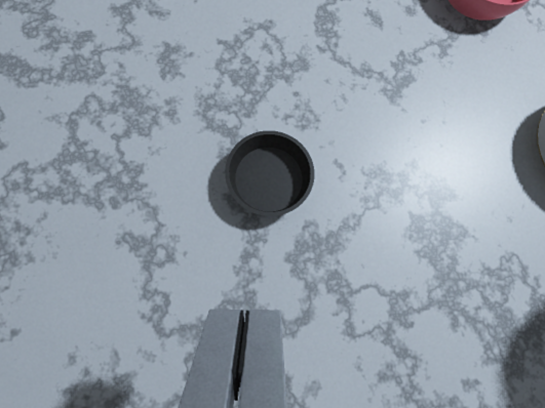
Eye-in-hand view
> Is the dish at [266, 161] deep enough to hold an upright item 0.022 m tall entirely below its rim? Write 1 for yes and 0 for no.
0
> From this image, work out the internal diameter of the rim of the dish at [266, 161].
0.048 m
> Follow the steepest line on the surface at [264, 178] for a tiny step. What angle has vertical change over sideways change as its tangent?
0 degrees
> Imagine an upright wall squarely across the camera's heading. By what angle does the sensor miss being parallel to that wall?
77 degrees
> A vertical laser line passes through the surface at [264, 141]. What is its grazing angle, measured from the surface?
13 degrees
